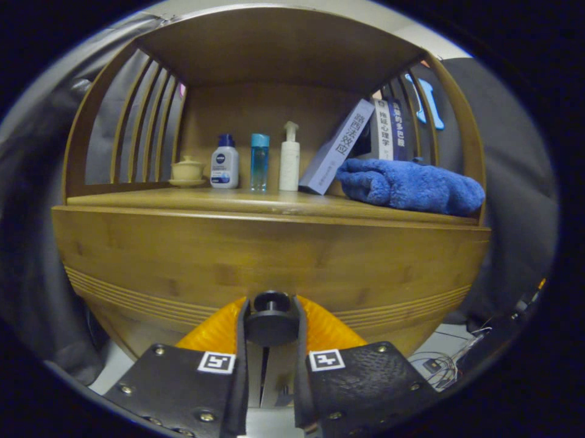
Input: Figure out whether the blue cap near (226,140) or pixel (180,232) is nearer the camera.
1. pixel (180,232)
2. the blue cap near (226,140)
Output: 1
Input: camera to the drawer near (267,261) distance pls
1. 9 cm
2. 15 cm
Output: 2
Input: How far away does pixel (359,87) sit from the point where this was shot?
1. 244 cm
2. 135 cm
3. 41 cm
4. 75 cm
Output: 3
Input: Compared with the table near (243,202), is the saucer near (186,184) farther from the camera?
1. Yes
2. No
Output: 1
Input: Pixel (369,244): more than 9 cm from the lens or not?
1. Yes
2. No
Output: 1
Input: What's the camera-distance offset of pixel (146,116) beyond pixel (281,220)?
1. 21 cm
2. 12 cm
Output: 2
